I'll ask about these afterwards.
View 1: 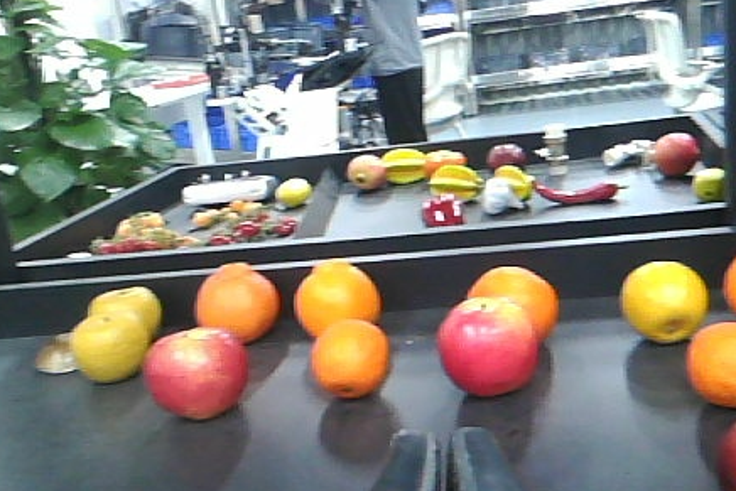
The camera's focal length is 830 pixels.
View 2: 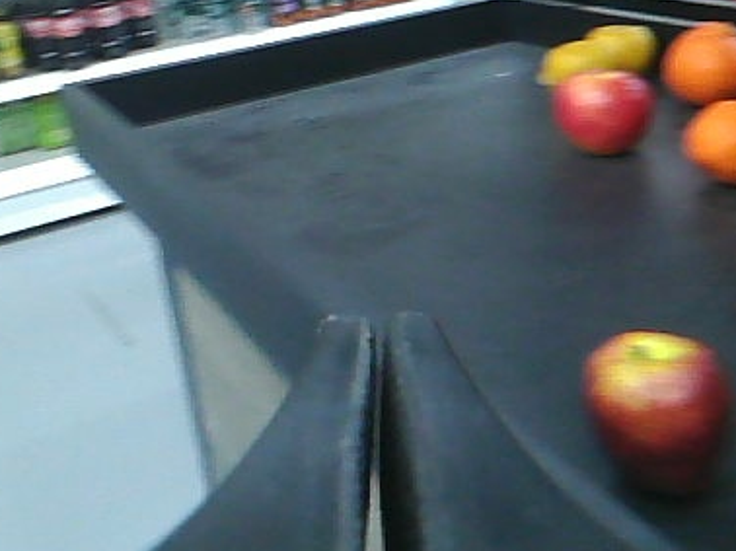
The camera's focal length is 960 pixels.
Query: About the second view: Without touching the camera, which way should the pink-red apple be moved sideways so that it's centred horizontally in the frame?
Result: left
